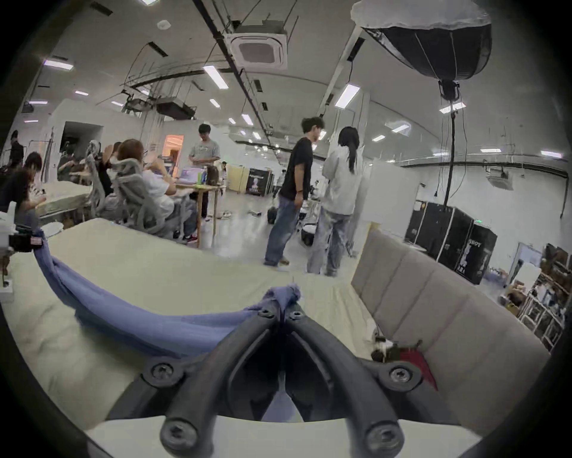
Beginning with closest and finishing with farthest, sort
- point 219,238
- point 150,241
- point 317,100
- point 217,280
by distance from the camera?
point 217,280 → point 150,241 → point 219,238 → point 317,100

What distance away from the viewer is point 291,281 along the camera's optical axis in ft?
2.710

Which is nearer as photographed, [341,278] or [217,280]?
[217,280]

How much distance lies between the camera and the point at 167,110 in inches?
176.78

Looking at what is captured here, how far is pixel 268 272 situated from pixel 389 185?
9.076 ft

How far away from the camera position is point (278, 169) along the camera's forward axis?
6980 millimetres

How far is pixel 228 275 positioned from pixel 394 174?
3.068 m

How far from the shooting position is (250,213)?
424.5 cm

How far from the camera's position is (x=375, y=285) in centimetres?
65.8

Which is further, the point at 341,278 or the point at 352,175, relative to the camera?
the point at 352,175

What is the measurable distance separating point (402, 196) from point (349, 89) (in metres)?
2.597

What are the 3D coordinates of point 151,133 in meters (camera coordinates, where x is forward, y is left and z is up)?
(4.929, 5.678, 4.037)

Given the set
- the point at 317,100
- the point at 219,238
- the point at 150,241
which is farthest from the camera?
the point at 317,100

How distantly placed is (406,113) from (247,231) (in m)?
6.973

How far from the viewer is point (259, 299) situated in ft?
2.093

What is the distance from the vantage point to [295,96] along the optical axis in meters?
5.181

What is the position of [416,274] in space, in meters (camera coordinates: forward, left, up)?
(0.447, -0.438, -0.151)

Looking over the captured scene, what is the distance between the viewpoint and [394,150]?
18.834 ft

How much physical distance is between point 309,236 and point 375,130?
573.7cm

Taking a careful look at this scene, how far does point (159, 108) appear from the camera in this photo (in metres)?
4.214

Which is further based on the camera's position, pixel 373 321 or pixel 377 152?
pixel 377 152

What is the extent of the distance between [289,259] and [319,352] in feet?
7.366

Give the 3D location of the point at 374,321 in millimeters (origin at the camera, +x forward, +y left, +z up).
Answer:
(550, -348, -366)
